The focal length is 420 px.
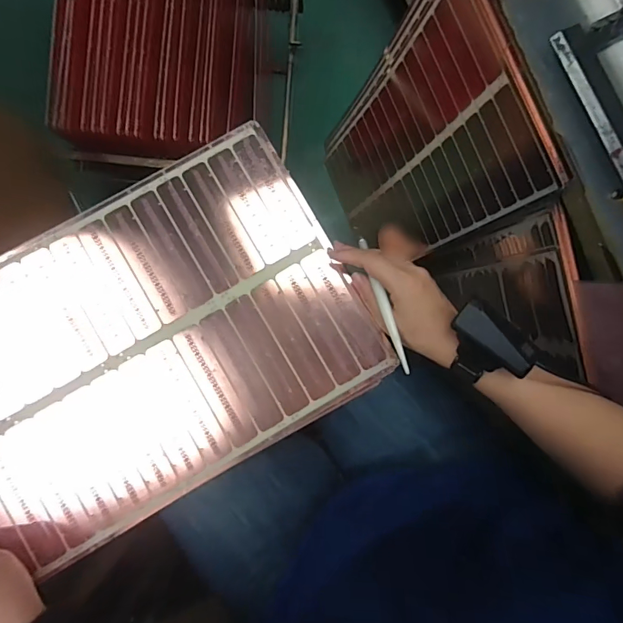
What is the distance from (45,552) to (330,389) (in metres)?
0.332

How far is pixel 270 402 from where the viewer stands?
0.453m

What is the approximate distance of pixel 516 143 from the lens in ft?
1.652

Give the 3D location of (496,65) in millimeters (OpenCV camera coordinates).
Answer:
(228, -303, 484)

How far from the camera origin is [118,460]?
17.87 inches

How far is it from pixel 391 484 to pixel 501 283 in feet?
1.342

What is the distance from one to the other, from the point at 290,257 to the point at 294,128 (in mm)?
662

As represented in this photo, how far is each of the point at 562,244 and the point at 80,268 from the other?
1.936ft

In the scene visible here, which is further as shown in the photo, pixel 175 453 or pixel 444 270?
pixel 444 270

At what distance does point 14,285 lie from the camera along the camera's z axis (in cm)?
44.5

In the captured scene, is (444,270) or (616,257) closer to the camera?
(616,257)

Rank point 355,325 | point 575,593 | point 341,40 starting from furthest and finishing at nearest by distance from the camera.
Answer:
point 341,40, point 355,325, point 575,593

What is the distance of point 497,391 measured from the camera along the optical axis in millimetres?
359

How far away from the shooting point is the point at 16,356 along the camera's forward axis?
1.467ft

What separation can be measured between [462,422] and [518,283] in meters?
0.325

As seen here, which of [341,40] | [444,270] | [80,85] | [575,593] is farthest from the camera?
[341,40]

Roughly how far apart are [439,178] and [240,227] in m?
0.377

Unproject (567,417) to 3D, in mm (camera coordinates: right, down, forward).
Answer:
(204, 84, 329)

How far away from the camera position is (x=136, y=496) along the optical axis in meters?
0.450

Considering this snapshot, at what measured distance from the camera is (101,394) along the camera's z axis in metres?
0.454

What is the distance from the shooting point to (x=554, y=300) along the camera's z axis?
22.62 inches

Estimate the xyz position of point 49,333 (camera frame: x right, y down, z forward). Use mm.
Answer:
(-274, 21, 449)

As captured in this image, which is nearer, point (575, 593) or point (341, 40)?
point (575, 593)
